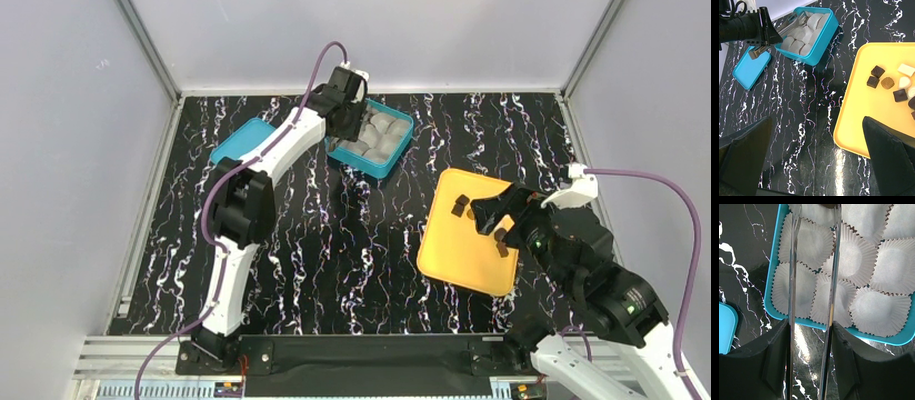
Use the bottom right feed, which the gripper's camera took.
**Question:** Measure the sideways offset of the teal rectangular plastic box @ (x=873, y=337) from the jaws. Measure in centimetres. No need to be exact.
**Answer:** Right 8 cm.

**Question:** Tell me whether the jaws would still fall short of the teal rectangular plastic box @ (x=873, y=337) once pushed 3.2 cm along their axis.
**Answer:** Nope.

